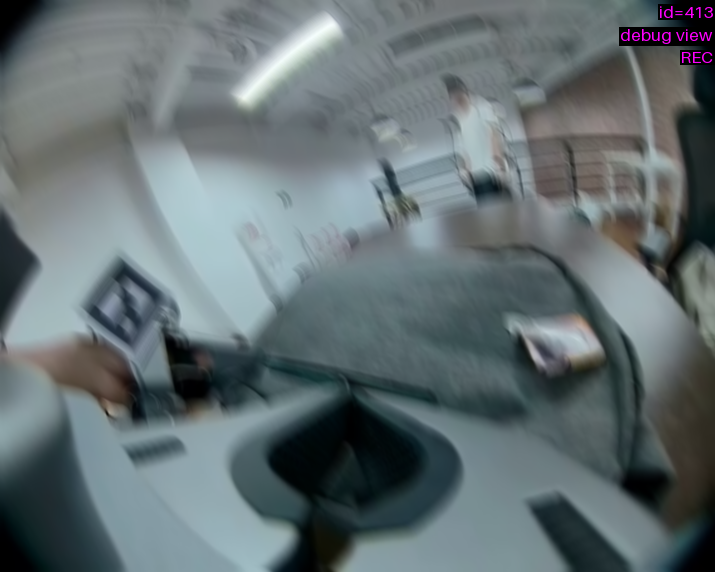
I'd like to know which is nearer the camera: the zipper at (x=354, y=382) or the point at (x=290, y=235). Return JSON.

{"estimate": "zipper at (x=354, y=382)"}

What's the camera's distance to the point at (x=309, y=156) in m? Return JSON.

{"estimate_m": 3.07}

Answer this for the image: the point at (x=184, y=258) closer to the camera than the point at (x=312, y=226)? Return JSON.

{"estimate": true}

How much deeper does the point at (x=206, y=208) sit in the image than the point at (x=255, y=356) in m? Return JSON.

{"estimate_m": 1.46}

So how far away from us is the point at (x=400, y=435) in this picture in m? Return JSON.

{"estimate_m": 0.06}

